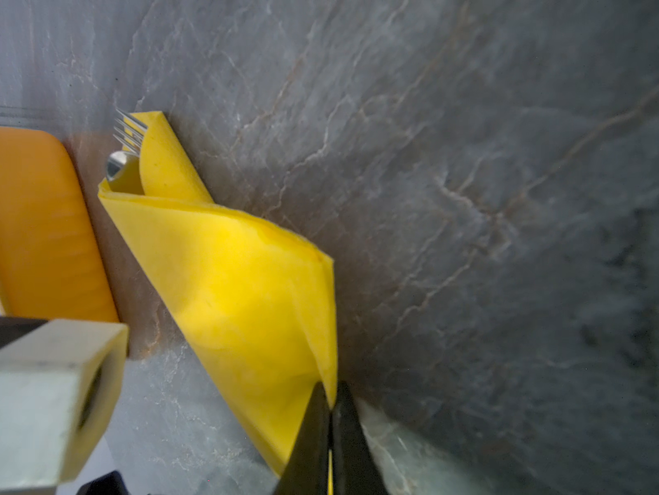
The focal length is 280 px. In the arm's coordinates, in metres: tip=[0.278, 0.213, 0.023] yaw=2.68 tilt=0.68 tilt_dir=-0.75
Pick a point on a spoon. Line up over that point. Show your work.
Spoon: at (117, 165)
Going straight down, the gripper lands at: (343, 377)
Gap right in the picture ~ -0.144 m
Gap up in the picture ~ 0.068 m
Picture right, in the arm's axes = (cos(yaw), sin(yaw)) = (cos(2.68), sin(2.68)) = (-0.895, 0.445)
Picture up, in the arm's axes = (-sin(yaw), cos(yaw)) = (-0.445, -0.895)
Move = gap right * picture right + gap up * picture up = -0.144 * (-0.895, 0.445) + 0.068 * (-0.445, -0.895) = (0.099, -0.125) m
Goal = tip + move = (0.278, 0.213) + (0.099, -0.125) = (0.377, 0.088) m
Distance to move = sqrt(0.099**2 + (-0.125)**2) = 0.159 m
Already lined up (within 0.02 m)? 0.159 >= 0.02, so no
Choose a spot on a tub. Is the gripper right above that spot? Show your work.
Tub: at (27, 223)
Going straight down, the gripper lands at: (343, 377)
Gap right in the picture ~ -0.260 m
Gap up in the picture ~ 0.026 m
Picture right, in the arm's axes = (cos(yaw), sin(yaw)) = (cos(2.68), sin(2.68)) = (-0.895, 0.445)
Picture up, in the arm's axes = (-sin(yaw), cos(yaw)) = (-0.445, -0.895)
Move = gap right * picture right + gap up * picture up = -0.260 * (-0.895, 0.445) + 0.026 * (-0.445, -0.895) = (0.221, -0.139) m
Goal = tip + move = (0.278, 0.213) + (0.221, -0.139) = (0.499, 0.074) m
Distance to move = sqrt(0.221**2 + (-0.139)**2) = 0.261 m
Lined up (within 0.02 m)? 0.261 >= 0.02, so no
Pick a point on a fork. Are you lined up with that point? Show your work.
Fork: at (129, 128)
Going straight down, the gripper lands at: (343, 377)
Gap right in the picture ~ -0.147 m
Gap up in the picture ~ 0.087 m
Picture right, in the arm's axes = (cos(yaw), sin(yaw)) = (cos(2.68), sin(2.68)) = (-0.895, 0.445)
Picture up, in the arm's axes = (-sin(yaw), cos(yaw)) = (-0.445, -0.895)
Move = gap right * picture right + gap up * picture up = -0.147 * (-0.895, 0.445) + 0.087 * (-0.445, -0.895) = (0.093, -0.143) m
Goal = tip + move = (0.278, 0.213) + (0.093, -0.143) = (0.371, 0.070) m
Distance to move = sqrt(0.093**2 + (-0.143)**2) = 0.171 m
Lined up (within 0.02 m)? 0.171 >= 0.02, so no
